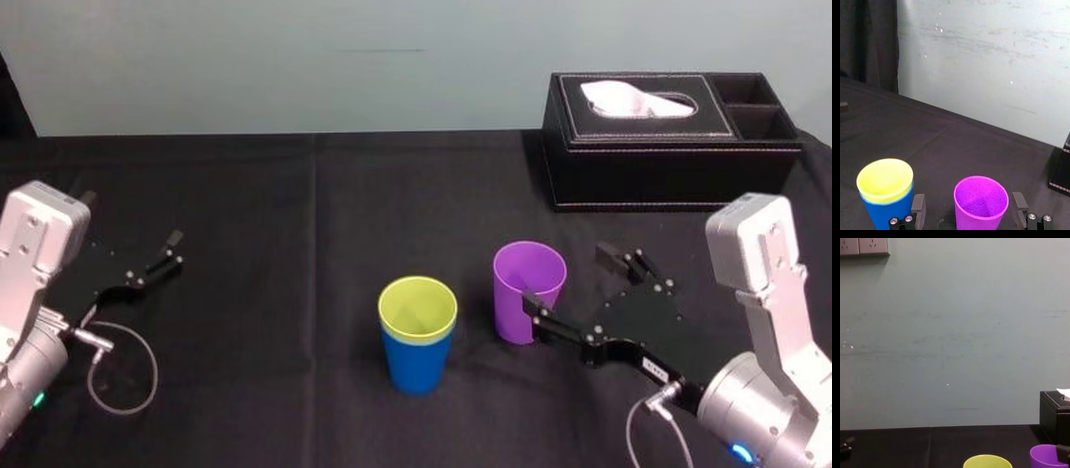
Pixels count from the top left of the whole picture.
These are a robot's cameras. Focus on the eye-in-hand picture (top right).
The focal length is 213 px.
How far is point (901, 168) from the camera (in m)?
0.274
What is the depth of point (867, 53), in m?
0.865
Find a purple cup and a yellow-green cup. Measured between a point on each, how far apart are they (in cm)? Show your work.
Purple cup: pixel (979, 207), depth ≈ 29.1 cm
Yellow-green cup: pixel (885, 179), depth ≈ 28.1 cm
Gap in the image plane ≈ 13.3 cm
Depth gap = 29.1 − 28.1 = 1.0 cm
Straight-line distance = √(gap in the image plane² + depth gap²) = √(13.3² + 1.0²) = 13.3 cm
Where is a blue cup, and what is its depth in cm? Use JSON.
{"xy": [883, 216], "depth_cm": 24.1}
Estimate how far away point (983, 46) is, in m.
0.761
